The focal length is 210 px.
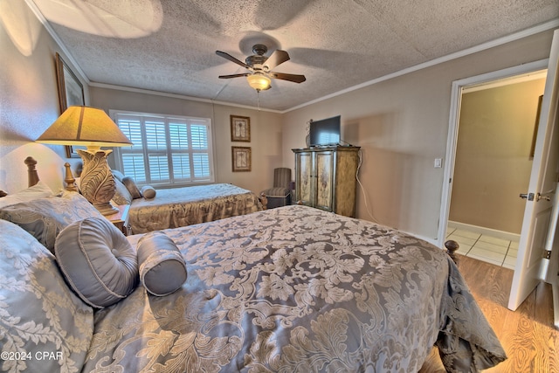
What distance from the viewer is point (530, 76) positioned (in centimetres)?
279

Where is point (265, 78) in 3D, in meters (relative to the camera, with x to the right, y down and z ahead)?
(-0.15, -1.21, 2.32)

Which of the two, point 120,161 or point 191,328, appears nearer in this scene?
point 191,328

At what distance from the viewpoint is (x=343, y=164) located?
3355 mm

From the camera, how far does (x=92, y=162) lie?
1647 millimetres

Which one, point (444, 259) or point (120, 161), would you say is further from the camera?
point (120, 161)

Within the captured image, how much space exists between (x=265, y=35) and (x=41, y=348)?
249 cm

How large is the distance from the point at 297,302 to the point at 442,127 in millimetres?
2923

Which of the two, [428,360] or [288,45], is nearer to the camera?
[428,360]

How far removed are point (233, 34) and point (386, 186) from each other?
287cm

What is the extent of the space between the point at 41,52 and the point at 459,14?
3514 millimetres

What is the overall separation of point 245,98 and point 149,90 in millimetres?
1700

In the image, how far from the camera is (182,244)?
1.30 meters

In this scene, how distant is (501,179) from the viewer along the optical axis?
318 centimetres

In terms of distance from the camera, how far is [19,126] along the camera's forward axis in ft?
4.48

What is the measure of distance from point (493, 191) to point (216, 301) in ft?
14.5

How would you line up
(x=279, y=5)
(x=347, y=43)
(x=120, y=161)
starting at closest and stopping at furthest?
1. (x=279, y=5)
2. (x=347, y=43)
3. (x=120, y=161)

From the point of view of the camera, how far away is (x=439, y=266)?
1104mm

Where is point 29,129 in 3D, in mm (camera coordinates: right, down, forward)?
(-1788, -406, 1478)

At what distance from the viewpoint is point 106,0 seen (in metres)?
1.57

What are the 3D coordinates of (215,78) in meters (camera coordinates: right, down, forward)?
(-0.96, -1.63, 3.11)

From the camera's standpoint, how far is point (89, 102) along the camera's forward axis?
323 centimetres

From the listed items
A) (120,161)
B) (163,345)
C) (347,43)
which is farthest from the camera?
(120,161)
